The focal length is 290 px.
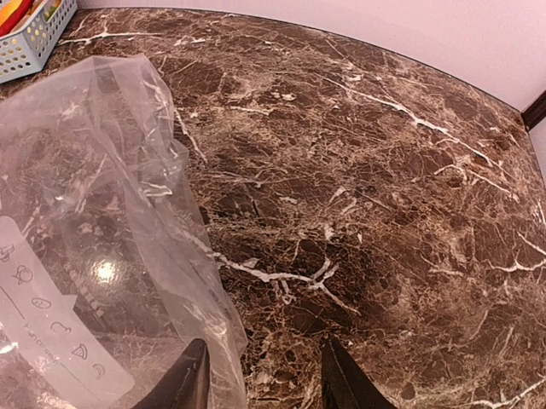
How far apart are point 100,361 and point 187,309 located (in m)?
0.090

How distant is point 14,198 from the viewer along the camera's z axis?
0.235 meters

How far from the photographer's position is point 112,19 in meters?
0.368

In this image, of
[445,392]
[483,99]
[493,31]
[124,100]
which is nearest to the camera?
[445,392]

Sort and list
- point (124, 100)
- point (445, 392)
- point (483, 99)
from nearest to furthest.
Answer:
point (445, 392) → point (124, 100) → point (483, 99)

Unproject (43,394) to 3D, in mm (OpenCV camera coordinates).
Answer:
(-194, 166, 167)

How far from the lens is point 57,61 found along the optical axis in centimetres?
32.0

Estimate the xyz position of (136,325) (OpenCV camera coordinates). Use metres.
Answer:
(-0.104, 0.097, 0.208)

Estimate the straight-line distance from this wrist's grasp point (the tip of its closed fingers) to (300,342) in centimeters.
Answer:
14.0

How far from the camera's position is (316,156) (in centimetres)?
29.0

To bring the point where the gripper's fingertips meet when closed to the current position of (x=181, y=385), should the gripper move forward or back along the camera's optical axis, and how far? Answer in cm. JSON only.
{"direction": "back", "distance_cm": 3.0}

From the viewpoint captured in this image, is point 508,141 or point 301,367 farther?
point 508,141

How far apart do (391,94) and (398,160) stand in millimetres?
111

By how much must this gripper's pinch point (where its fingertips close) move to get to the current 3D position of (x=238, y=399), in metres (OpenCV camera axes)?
(-0.021, 0.099, 0.099)

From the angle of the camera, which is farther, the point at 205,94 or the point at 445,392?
the point at 205,94

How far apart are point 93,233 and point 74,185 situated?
2.32 inches

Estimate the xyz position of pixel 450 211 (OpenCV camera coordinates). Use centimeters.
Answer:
(20.9, 0.7, 28.3)

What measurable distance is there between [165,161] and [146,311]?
140mm

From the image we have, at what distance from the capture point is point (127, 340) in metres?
0.202

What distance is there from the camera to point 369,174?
0.949ft

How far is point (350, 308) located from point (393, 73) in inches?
13.07

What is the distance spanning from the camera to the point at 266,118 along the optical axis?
0.304m

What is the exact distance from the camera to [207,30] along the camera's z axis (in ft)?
1.193

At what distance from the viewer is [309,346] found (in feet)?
0.710

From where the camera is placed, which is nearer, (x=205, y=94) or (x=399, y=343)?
(x=399, y=343)

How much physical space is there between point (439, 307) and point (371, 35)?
0.418 m

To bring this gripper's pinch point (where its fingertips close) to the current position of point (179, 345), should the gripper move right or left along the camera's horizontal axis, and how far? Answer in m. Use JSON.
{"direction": "left", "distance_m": 0.068}
